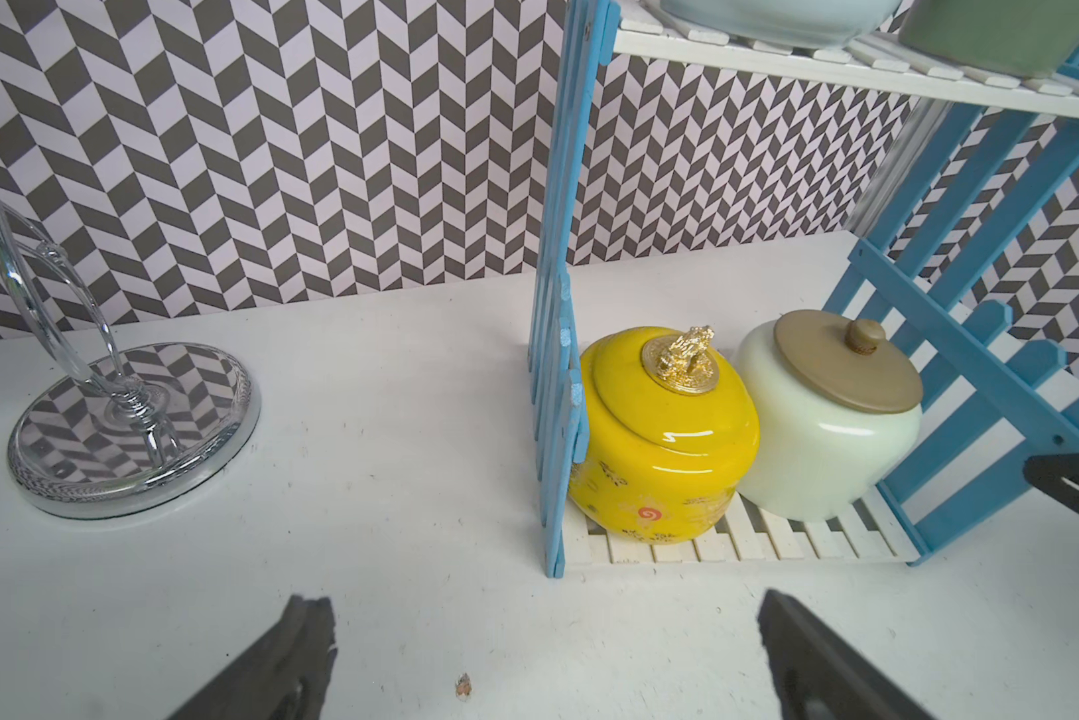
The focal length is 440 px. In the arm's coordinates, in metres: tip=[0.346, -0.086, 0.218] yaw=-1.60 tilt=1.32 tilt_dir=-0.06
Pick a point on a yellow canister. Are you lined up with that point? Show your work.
Yellow canister: pixel (673, 421)
Spot straight below the gripper: below the image
Error right in the image ≈ 0.100 m
Error up in the image ≈ 0.142 m
Image right, in the arm's axes = (cos(yaw), sin(yaw)) = (cos(-1.60), sin(-1.60)) = (-0.029, -1.000)
Image up, in the arm's axes = (-sin(yaw), cos(yaw)) = (1.000, -0.029)
Move = error right × image right + error up × image up = 0.100 × (-0.029, -1.000) + 0.142 × (1.000, -0.029) = (0.139, -0.104) m
New position = tip + move = (0.346, -0.086) + (0.139, -0.104) = (0.485, -0.190) m
Distance to move = √(0.139² + (-0.104)²) = 0.174 m
Lined up (within 0.02 m)? 0.174 ≥ 0.02, so no
